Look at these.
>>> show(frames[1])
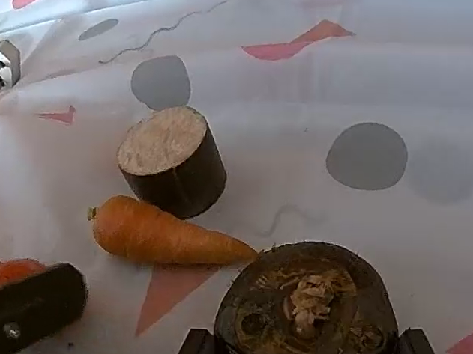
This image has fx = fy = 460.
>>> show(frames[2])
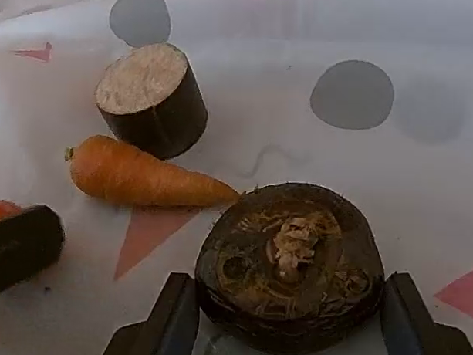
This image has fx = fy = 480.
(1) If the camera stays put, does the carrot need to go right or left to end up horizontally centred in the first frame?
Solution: right
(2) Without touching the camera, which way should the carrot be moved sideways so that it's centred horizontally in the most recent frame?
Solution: right
